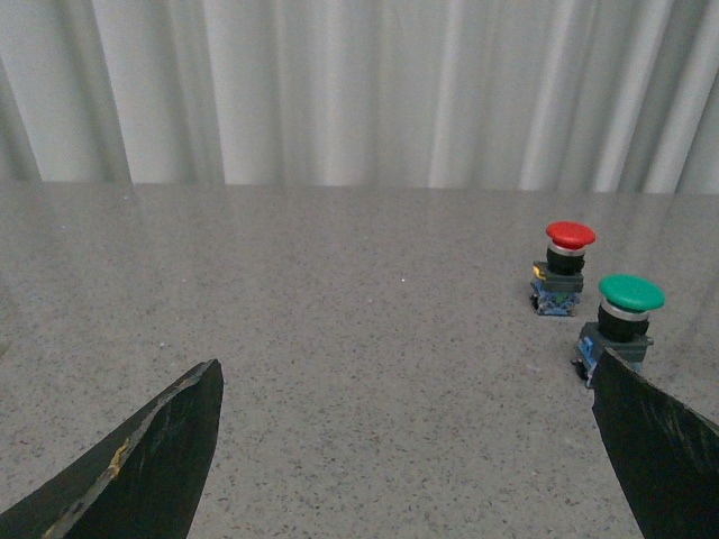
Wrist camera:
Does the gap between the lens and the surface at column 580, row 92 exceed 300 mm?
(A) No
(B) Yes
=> B
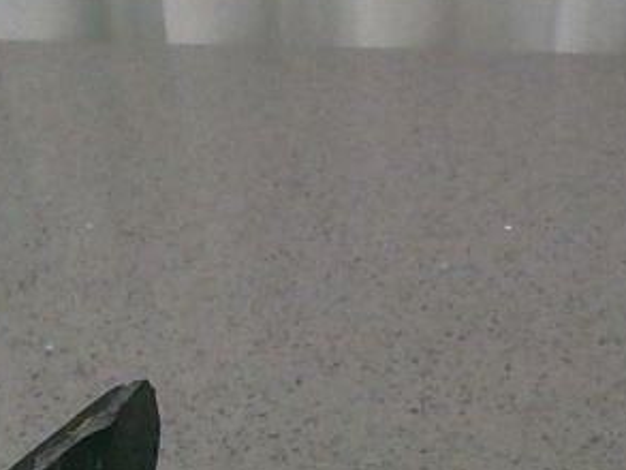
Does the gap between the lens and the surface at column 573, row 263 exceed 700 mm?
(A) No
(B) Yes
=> A
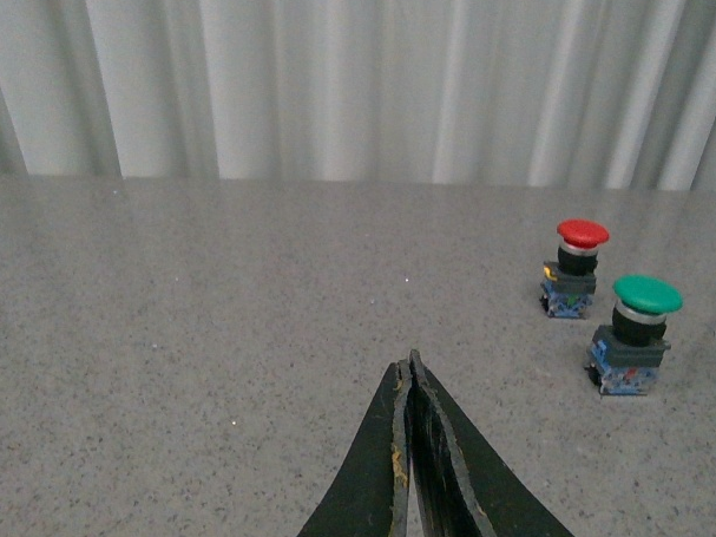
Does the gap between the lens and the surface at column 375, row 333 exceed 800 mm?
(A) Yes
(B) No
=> B
